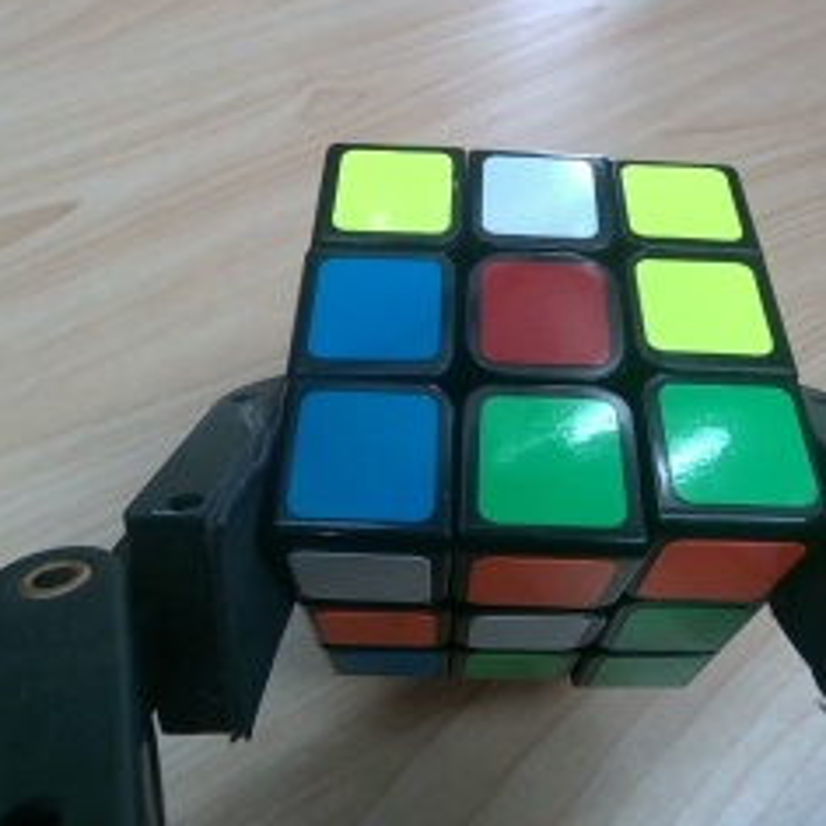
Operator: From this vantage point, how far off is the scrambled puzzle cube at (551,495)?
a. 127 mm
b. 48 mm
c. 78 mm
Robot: c.
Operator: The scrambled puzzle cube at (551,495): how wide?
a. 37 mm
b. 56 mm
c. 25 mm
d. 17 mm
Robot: b.
